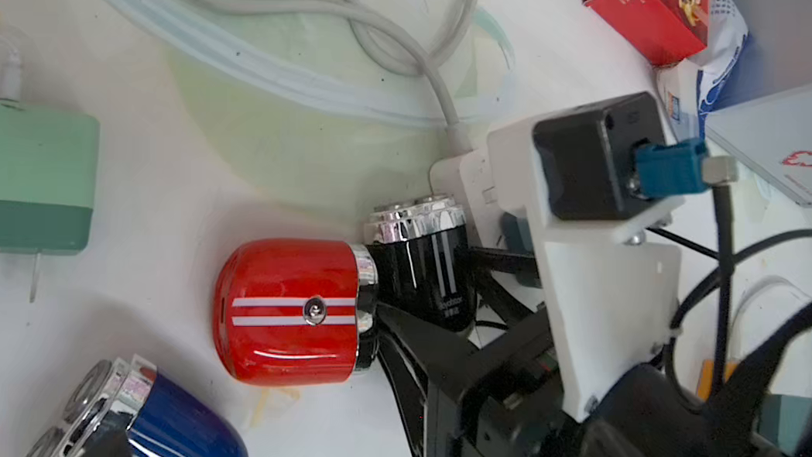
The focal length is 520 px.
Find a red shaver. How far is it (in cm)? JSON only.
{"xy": [294, 290], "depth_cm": 21.1}
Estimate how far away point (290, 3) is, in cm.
26.3
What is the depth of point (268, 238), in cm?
24.1
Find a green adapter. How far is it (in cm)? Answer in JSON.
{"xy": [20, 201], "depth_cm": 16.9}
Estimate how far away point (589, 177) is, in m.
0.159
